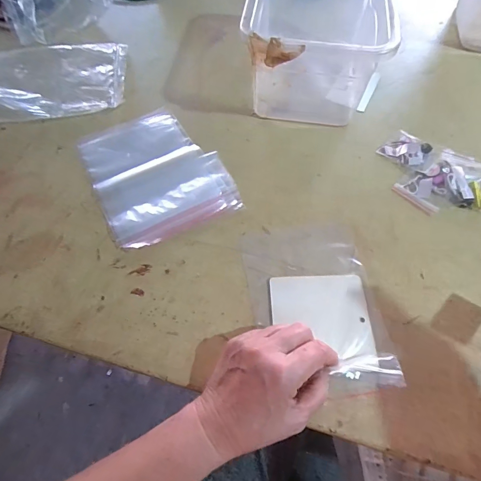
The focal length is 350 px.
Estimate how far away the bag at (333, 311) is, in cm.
36.6
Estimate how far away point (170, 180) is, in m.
0.438
